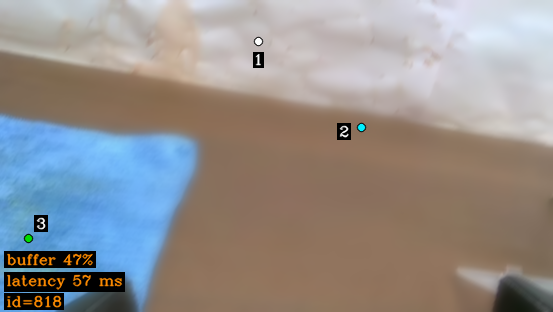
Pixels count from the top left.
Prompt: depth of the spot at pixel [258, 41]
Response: 58.8 centimetres.

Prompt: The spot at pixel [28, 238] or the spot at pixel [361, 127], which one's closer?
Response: The spot at pixel [28, 238].

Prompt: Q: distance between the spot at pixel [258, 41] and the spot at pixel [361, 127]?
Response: 19.6 centimetres.

